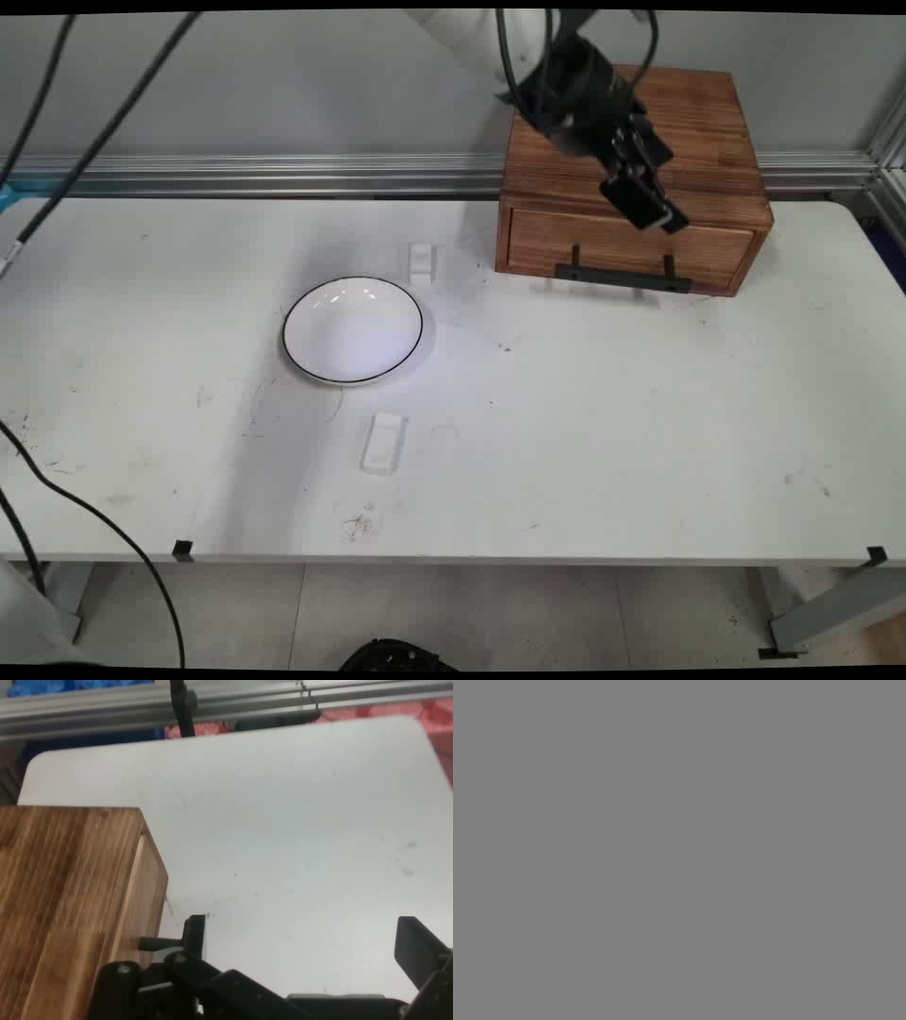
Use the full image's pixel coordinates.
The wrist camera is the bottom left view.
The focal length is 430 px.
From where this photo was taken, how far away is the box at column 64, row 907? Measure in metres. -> Close to 0.358 m.
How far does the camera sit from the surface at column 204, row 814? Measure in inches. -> Its depth is about 22.1 in.
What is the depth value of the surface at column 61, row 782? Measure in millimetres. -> Approximately 613 mm.
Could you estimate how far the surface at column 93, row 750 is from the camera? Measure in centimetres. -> The camera is 64.4 cm from the surface at column 93, row 750.
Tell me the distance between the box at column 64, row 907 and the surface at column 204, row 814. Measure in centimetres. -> About 24.7 cm.
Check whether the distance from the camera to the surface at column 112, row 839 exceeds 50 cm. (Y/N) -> N.
